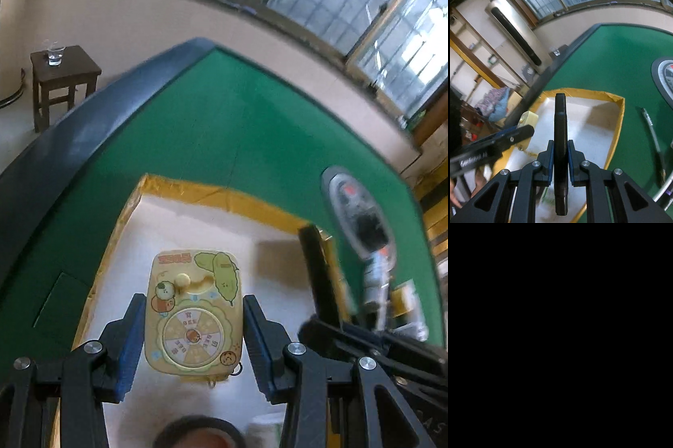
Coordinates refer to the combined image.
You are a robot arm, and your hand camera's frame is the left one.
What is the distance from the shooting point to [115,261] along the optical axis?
0.16 metres

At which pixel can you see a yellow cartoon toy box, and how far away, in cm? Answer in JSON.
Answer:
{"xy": [195, 312], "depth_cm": 9.8}

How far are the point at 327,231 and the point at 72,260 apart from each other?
0.943 ft

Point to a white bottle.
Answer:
(263,445)

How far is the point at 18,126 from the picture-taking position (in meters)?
0.95

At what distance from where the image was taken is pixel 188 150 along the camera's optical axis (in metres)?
0.26

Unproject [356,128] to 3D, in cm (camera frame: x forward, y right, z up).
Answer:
(125.5, 80.9, 57.3)

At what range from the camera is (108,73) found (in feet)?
3.79

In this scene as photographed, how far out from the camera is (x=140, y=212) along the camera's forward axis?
7.46 inches

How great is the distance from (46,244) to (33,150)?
0.10m

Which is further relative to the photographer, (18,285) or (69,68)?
(69,68)

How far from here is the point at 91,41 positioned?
984 mm

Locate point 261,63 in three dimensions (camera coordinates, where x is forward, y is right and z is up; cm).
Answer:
(109.2, 22.3, 83.4)

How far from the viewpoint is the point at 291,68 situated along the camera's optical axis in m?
1.09

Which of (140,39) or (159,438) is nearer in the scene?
(159,438)

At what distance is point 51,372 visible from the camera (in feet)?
0.18

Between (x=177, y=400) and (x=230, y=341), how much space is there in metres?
0.08

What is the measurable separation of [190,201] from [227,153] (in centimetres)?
12.5
